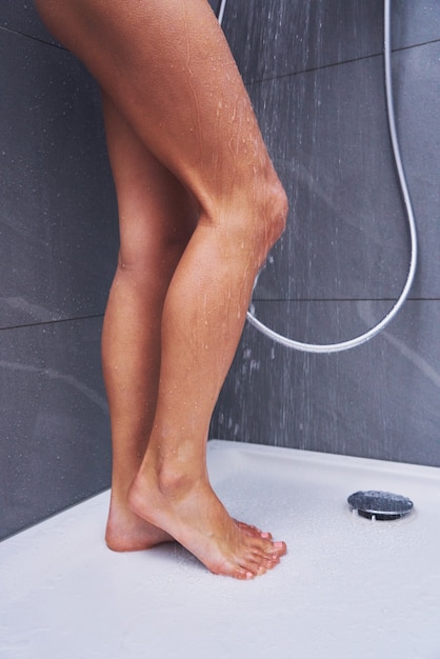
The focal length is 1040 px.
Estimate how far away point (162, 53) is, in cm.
147.5
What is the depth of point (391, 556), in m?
1.625
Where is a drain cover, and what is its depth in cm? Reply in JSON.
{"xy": [380, 504], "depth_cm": 181.8}
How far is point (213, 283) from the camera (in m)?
1.529
